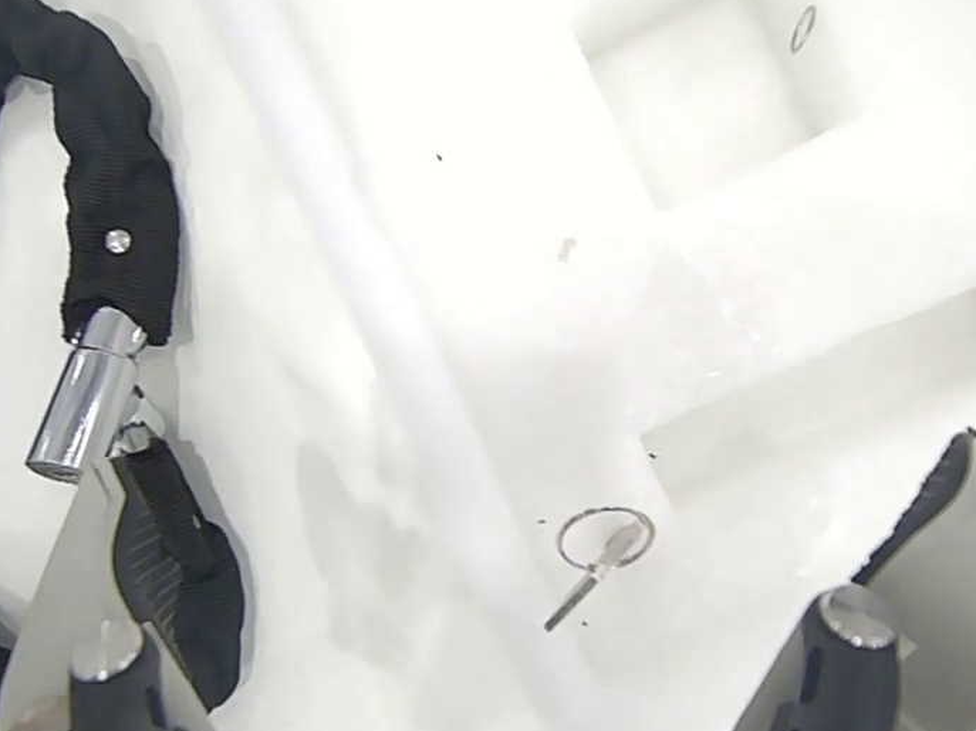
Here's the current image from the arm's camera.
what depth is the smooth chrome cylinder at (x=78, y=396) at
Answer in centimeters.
About 18.0 cm.

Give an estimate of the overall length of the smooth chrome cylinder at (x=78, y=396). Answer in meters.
About 0.049 m.

